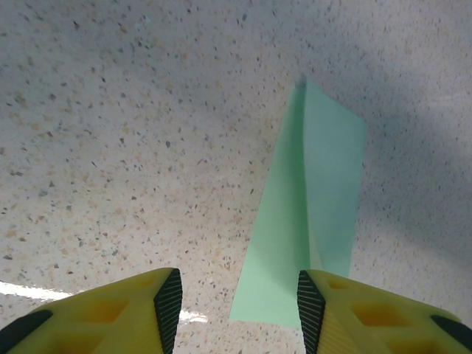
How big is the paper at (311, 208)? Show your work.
Real size ≈ 20.0 cm
Endpoints: (280, 324), (339, 105)
Size in pixels = √((339 − 280)² + (324 − 105)²) = 227 px
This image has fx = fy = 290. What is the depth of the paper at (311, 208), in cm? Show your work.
Depth = focal length × real size / size in pixels = 290 × 20.0 / 227 = 25.6 cm
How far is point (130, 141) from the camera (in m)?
0.17
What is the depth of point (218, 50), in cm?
19.4
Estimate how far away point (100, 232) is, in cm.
17.0
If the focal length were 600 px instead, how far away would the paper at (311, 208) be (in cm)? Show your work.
Depth = focal length × real size / size in pixels = 600 × 20.0 / 227 = 52.9 cm
